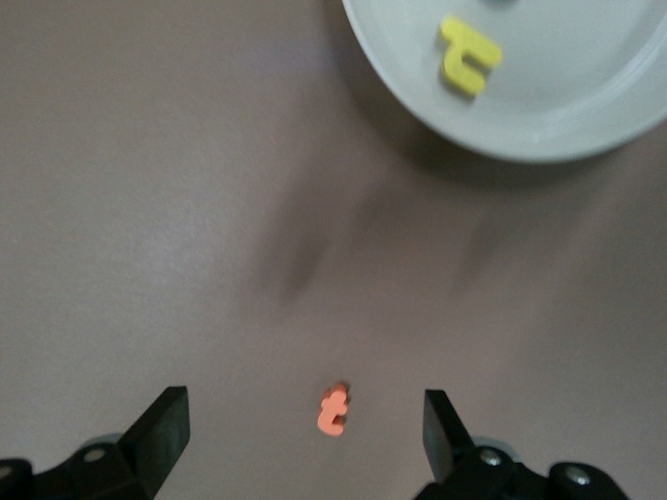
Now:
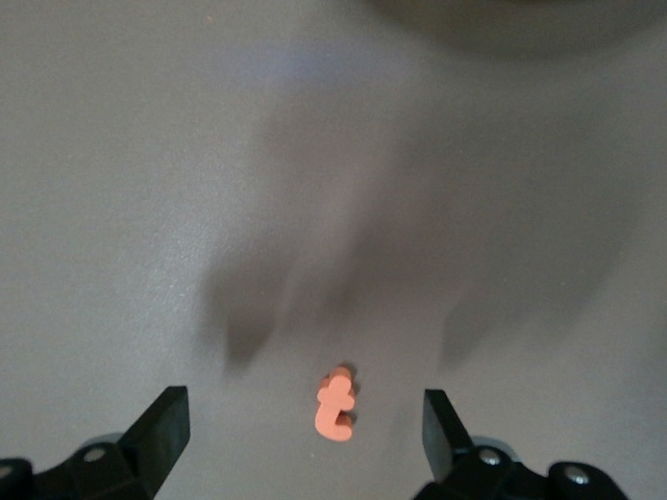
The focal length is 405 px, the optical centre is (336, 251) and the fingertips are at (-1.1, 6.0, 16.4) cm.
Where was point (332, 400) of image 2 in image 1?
[330, 399]
